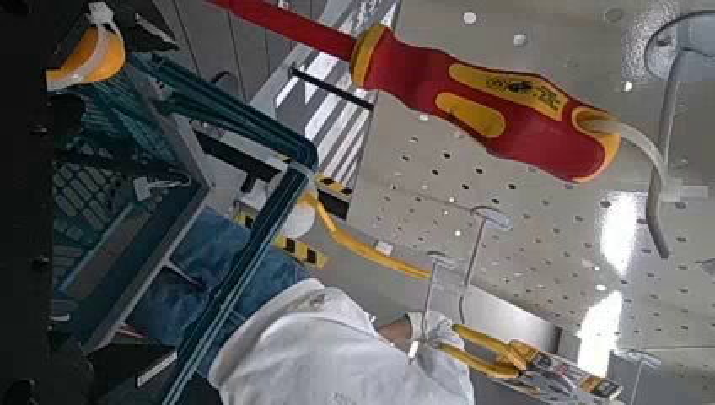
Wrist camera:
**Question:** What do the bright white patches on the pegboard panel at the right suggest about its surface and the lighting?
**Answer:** Shiny surface reflecting bright light

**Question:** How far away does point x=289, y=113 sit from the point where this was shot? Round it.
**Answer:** 255 centimetres

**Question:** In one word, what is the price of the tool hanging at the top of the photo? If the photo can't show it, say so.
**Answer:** Unknown

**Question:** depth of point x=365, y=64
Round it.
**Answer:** 13 centimetres

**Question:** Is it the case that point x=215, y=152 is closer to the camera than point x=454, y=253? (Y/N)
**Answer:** N

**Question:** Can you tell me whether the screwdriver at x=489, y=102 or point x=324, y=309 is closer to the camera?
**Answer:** the screwdriver at x=489, y=102

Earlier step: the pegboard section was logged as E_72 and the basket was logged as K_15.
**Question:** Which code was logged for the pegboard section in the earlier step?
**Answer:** The pegboard section was logged as E_72.

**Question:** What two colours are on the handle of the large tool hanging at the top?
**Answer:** Red and yellow

